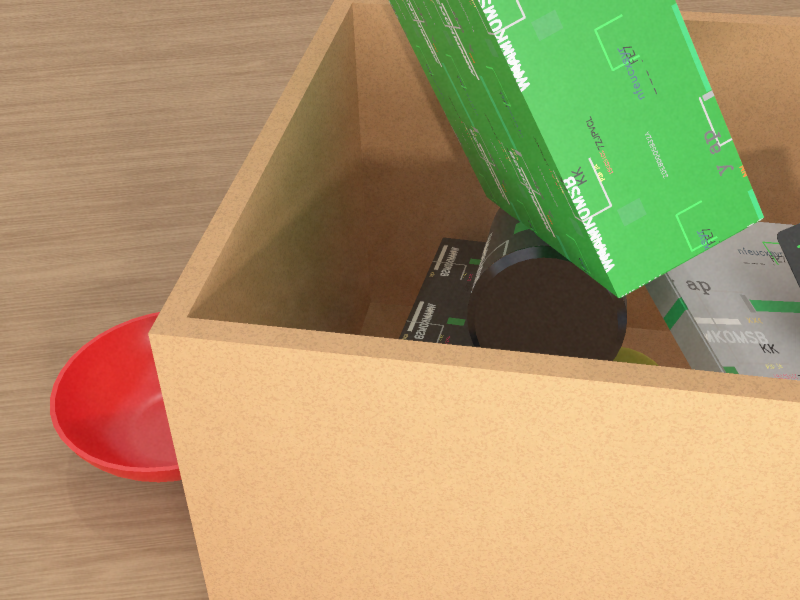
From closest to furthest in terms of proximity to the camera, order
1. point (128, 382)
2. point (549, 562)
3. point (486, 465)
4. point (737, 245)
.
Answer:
1. point (486, 465)
2. point (549, 562)
3. point (737, 245)
4. point (128, 382)

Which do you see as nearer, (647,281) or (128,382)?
(647,281)

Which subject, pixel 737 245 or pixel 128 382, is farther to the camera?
pixel 128 382

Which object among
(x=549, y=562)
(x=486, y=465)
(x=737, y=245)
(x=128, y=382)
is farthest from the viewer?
(x=128, y=382)

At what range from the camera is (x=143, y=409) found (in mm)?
680

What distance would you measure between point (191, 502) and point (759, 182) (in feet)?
1.246

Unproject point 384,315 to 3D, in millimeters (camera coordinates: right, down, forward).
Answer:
(-10, 10, 745)

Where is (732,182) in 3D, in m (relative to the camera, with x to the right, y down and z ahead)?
(0.123, -0.043, 0.408)

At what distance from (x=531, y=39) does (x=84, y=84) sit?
73.3 cm

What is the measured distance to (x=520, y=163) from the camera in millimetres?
459

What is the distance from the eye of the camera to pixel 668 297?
20.46 inches

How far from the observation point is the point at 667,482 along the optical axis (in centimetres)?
40.0

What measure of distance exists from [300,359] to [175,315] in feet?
0.171

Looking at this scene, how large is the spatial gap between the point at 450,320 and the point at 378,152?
13.5cm

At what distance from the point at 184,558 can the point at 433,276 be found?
0.211 meters

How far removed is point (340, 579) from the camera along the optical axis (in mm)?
474

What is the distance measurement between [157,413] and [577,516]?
336 mm

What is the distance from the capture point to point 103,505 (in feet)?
2.055

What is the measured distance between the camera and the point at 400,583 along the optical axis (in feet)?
1.535

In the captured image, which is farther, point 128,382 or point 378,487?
point 128,382

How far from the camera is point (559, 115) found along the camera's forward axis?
390 mm

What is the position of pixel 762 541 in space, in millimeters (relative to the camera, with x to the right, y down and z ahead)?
(135, 90, 410)

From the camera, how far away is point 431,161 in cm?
67.6
